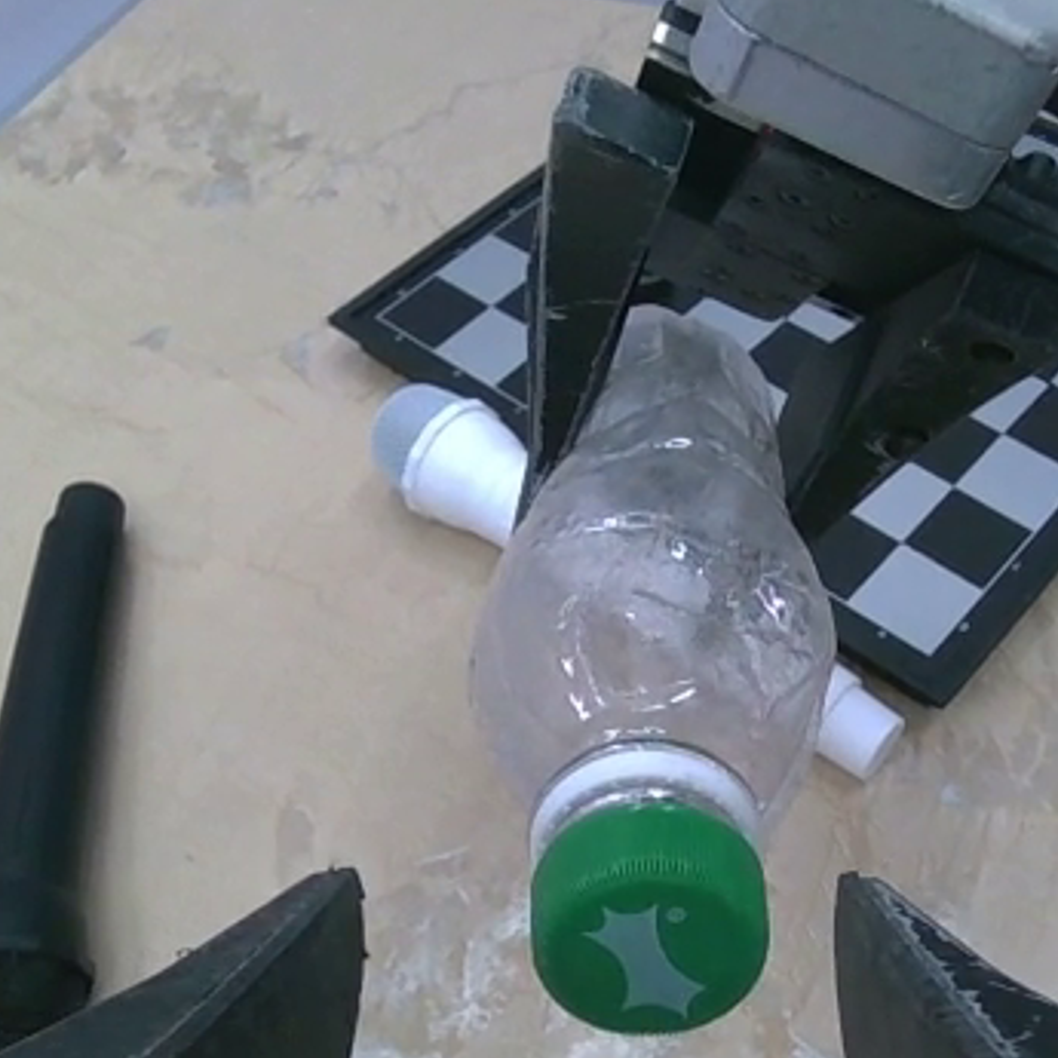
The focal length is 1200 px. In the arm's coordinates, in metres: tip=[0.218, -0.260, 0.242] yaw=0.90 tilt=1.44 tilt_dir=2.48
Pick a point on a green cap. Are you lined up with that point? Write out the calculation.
Green cap: pixel (648, 921)
Spot straight below the gripper: (594, 906)
Error right in the image ≈ 0.007 m
Error up in the image ≈ -0.004 m
Image right, in the arm's axes = (cos(yaw), sin(yaw)) = (cos(0.90), sin(0.90)) = (0.622, 0.783)
Image up, in the arm's axes = (-sin(yaw), cos(yaw)) = (-0.783, 0.622)
Move = error right × image right + error up × image up = 0.007 × (0.622, 0.783) + (-0.004) × (-0.783, 0.622) = (0.007, 0.003) m
Target = tip + move = (0.218, -0.260) + (0.007, 0.003) = (0.225, -0.257) m
Length of the move = √(0.007² + 0.003²) = 0.008 m
Lined up (within 0.02 m)? 0.008 < 0.02, so yes
